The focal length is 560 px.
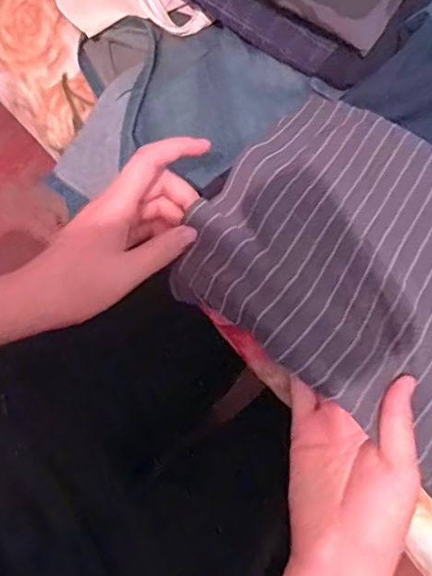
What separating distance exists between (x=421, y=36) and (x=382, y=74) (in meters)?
0.062

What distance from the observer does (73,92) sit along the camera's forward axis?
1.830 feet

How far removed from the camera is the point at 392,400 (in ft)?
1.239

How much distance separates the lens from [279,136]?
0.469 m

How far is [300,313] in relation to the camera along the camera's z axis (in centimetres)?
37.4

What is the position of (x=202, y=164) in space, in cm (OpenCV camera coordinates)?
(-1.2, -11.2, 49.0)

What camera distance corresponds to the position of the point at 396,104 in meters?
0.491

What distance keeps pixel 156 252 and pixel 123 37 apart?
0.286 metres

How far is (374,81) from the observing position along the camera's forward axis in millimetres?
488

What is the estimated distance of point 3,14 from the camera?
578 mm

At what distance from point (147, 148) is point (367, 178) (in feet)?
0.620

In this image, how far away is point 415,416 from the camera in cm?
38.4

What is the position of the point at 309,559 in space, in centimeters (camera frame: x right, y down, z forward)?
(5.4, 14.9, 36.6)

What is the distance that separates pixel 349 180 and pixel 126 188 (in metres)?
0.188

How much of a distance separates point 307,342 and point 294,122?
0.208 m

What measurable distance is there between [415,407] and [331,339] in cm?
6.9

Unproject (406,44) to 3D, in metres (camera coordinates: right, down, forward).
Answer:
(0.180, -0.228, 0.490)

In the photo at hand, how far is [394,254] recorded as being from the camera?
415mm
